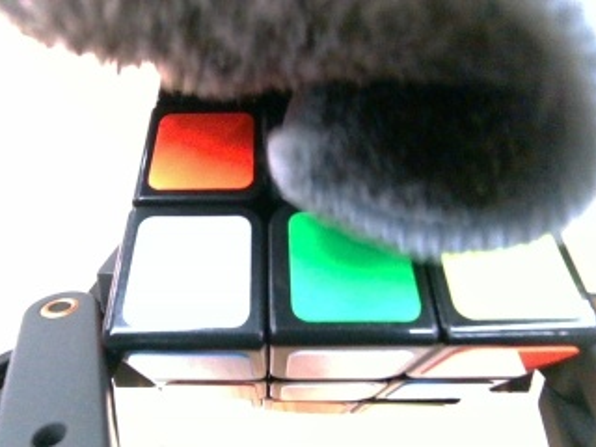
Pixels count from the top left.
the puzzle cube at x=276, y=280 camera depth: 2.5 inches
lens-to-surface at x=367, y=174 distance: 3.0 inches
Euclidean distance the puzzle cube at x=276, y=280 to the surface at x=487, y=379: 1.8 inches
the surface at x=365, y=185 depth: 2.9 inches
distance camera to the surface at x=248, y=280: 2.5 inches
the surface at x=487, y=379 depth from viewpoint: 3.1 inches
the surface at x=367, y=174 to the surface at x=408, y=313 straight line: 1.0 inches
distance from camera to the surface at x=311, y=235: 2.7 inches
